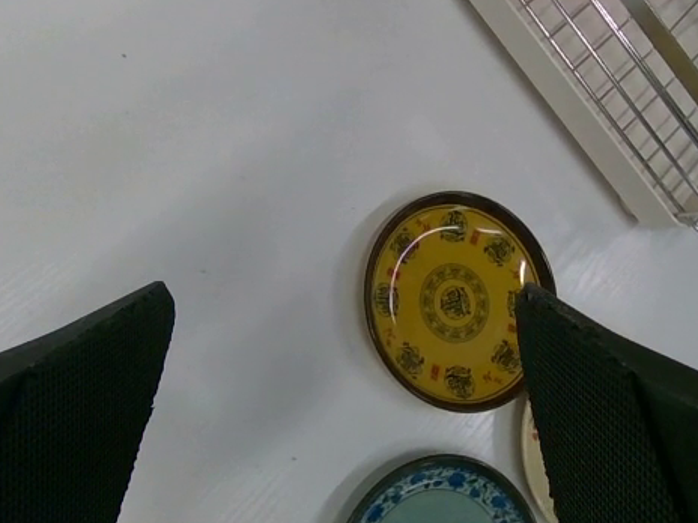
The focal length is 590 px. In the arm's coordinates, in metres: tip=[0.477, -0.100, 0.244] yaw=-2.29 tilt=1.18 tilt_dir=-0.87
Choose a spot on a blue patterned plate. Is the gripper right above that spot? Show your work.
Blue patterned plate: at (443, 520)
Going straight down, the gripper lands at: (226, 349)
Offset right in the picture: about 0.143 m
Offset up in the picture: about -0.104 m
Picture right, in the arm's axes = (cos(yaw), sin(yaw)) = (cos(-2.29), sin(-2.29)) = (-0.659, -0.752)
Picture up, in the arm's axes = (-sin(yaw), cos(yaw)) = (0.752, -0.659)
Move = offset right * picture right + offset up * picture up = 0.143 * (-0.659, -0.752) + (-0.104) * (0.752, -0.659) = (-0.172, -0.039) m
Goal = tip + move = (0.477, -0.100) + (-0.172, -0.039) = (0.305, -0.139) m
Length of the move = sqrt((-0.172)^2 + (-0.039)^2) = 0.176 m
Lined up (within 0.02 m)? 0.176 >= 0.02, so no
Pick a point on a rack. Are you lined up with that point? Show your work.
Rack: at (683, 54)
Going straight down, the gripper lands at: (226, 349)
Offset right in the picture: about 0.242 m
Offset up in the picture: about 0.172 m
Picture right, in the arm's axes = (cos(yaw), sin(yaw)) = (cos(-2.29), sin(-2.29)) = (-0.659, -0.752)
Picture up, in the arm's axes = (-sin(yaw), cos(yaw)) = (0.752, -0.659)
Move = offset right * picture right + offset up * picture up = 0.242 * (-0.659, -0.752) + 0.172 * (0.752, -0.659) = (-0.030, -0.295) m
Goal = tip + move = (0.477, -0.100) + (-0.030, -0.295) = (0.447, -0.395) m
Length of the move = sqrt((-0.030)^2 + (-0.295)^2) = 0.297 m
Lined up (within 0.02 m)? 0.297 >= 0.02, so no
